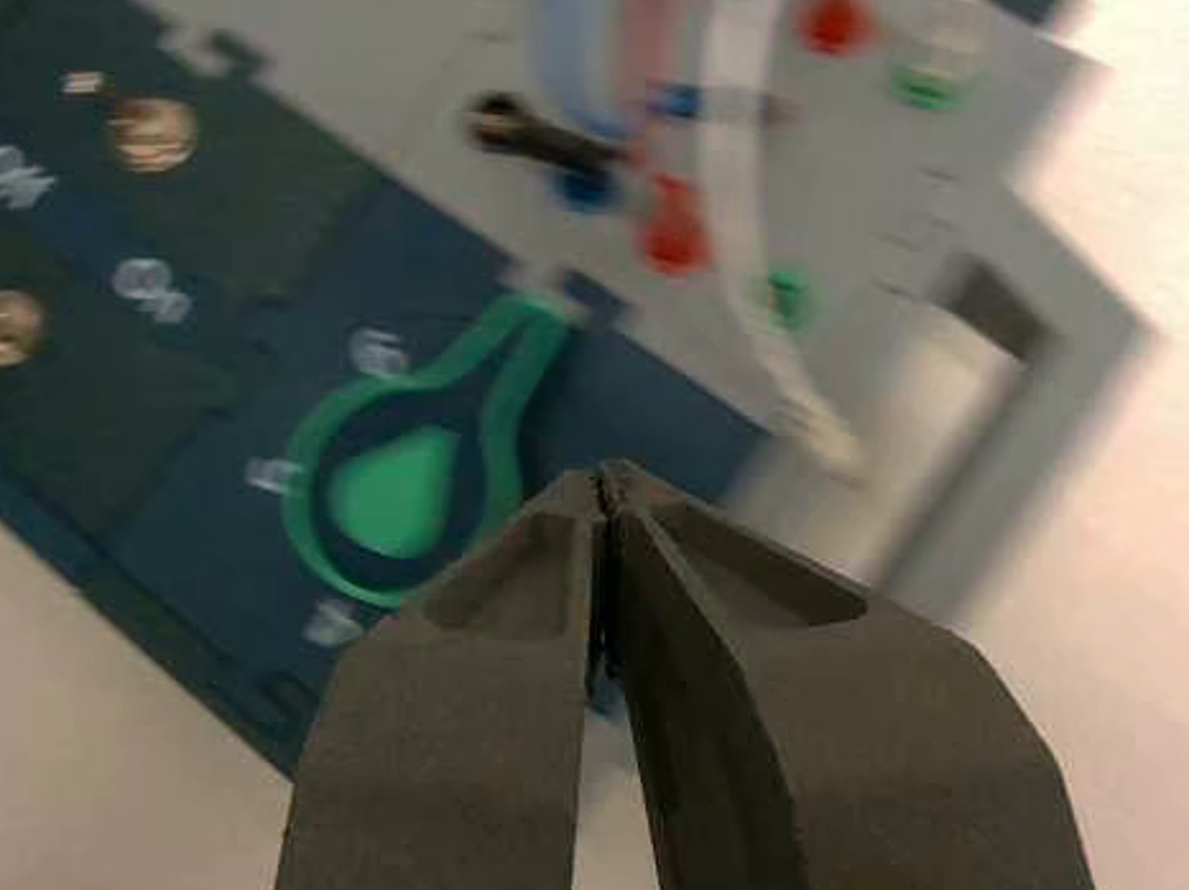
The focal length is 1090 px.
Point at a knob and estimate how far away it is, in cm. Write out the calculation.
Pixel: (414, 480)
Edges: (330, 487), (453, 494)
Span in pixels = √((453 − 330)² + (494 − 487)²) = 123 px
True span ≈ 2.3 cm
Distance = focal length × true span / span in pixels = 1090 × 2.3 / 123 = 20.4 cm
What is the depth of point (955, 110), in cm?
21.6
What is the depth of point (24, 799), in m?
0.303
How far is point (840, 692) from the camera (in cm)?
7.8
